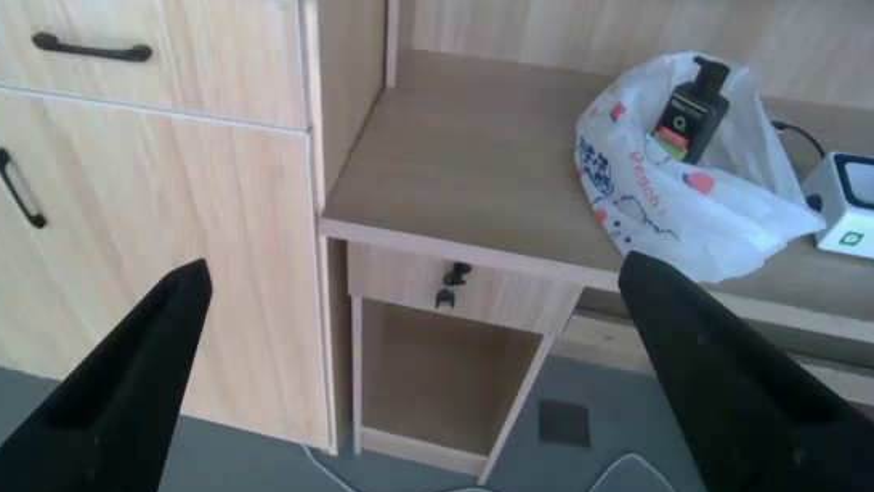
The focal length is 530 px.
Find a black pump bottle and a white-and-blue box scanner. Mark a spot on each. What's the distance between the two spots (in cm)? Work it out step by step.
Black pump bottle: pixel (688, 111), depth ≈ 58.3 cm
White-and-blue box scanner: pixel (849, 188), depth ≈ 53.8 cm
Difference across the image ≈ 16.5 cm
Depth difference = 58.3 − 53.8 = 4.5 cm
Distance = √(difference across the image² + depth difference²) = √(16.5² + 4.5²) = 17.1 cm
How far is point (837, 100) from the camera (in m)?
0.720
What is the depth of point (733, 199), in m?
0.474
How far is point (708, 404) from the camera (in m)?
0.096
